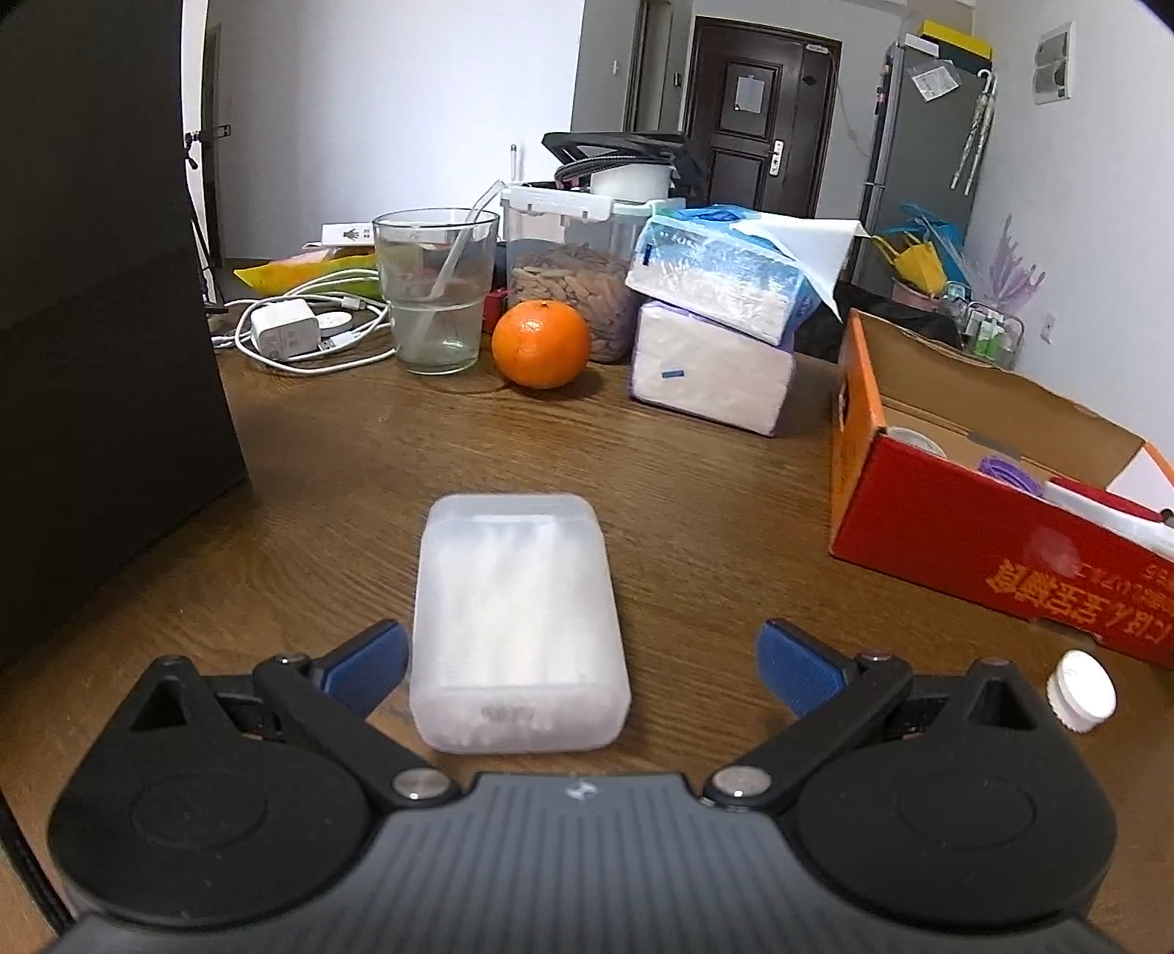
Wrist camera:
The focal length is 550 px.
For a two-finger grasp, how wide is the frosted plastic case near <515, 630>? (in cm) -> approximately 6.2 cm
What is the distance between the camera and the frosted plastic case near <515, 630>? (in cm) -> approximately 15.7 cm
